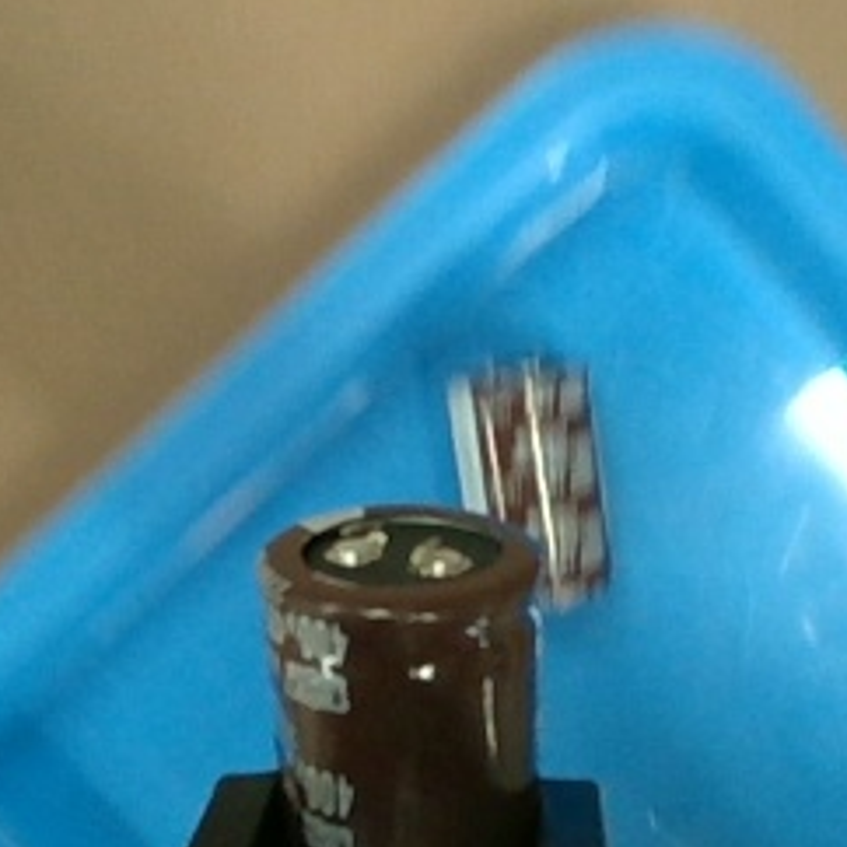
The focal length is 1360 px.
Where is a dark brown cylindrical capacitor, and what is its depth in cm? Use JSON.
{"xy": [397, 603], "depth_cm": 13.3}
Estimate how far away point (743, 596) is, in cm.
30.0
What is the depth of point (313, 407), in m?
0.275
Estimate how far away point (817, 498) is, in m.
0.297
